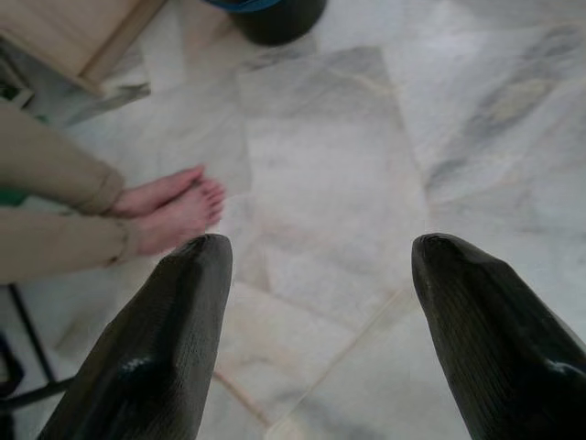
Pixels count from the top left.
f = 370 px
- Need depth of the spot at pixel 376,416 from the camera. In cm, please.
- About 61.7 cm.
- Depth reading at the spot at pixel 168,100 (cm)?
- About 91.7 cm.
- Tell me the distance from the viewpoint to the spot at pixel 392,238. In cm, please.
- About 68.0 cm.
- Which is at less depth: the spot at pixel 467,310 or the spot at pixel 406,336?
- The spot at pixel 467,310.
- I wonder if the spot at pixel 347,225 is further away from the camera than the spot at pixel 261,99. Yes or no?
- No.
